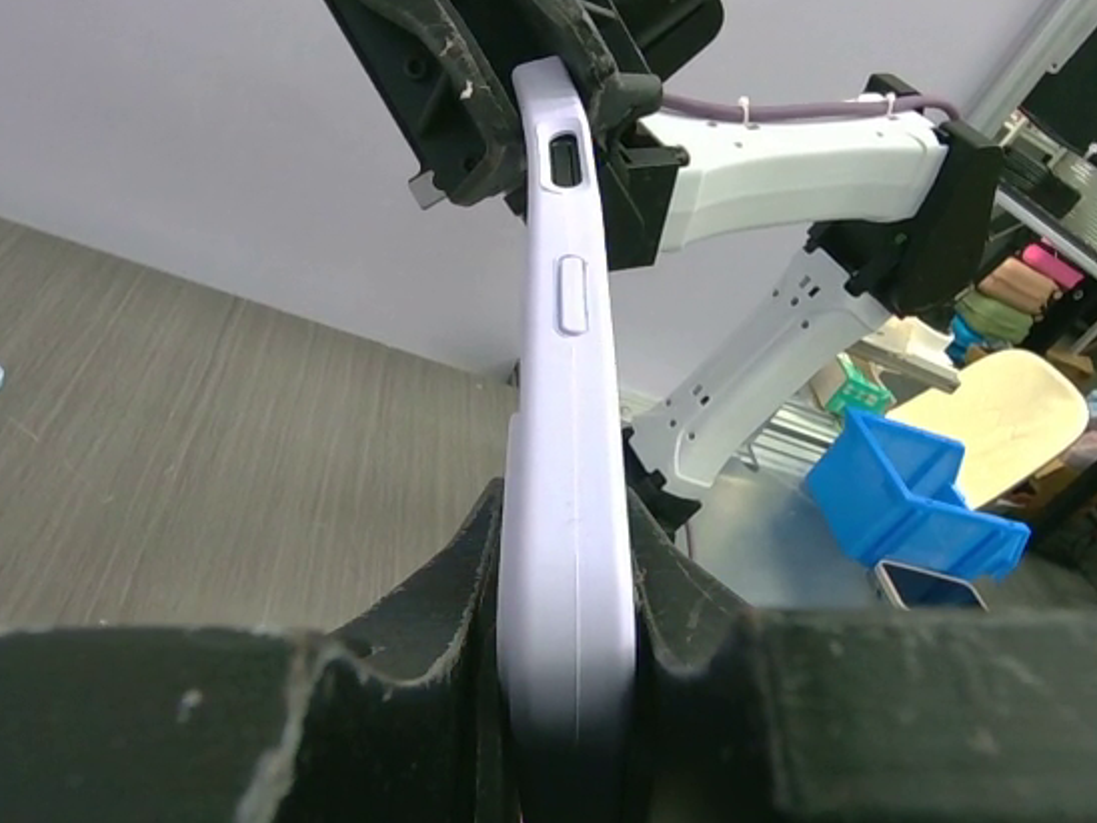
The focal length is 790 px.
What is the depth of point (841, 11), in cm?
69.1
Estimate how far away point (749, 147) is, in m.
0.381
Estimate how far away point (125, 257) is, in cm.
72.6
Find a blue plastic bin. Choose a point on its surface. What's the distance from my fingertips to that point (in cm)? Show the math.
Where the fingertips would meet: at (564, 495), depth ≈ 14.9 cm
Blue plastic bin: at (885, 493), depth ≈ 84.6 cm
Forward = object depth − fingertip depth = 84.6 − 14.9 = 69.7 cm
Right of the fingertips ≈ 33.1 cm
Down from the fingertips ≈ 8.4 cm
Straight-line distance = √(forward² + right² + down²) = √(69.7² + 33.1² + 8.4²) = 77.6 cm
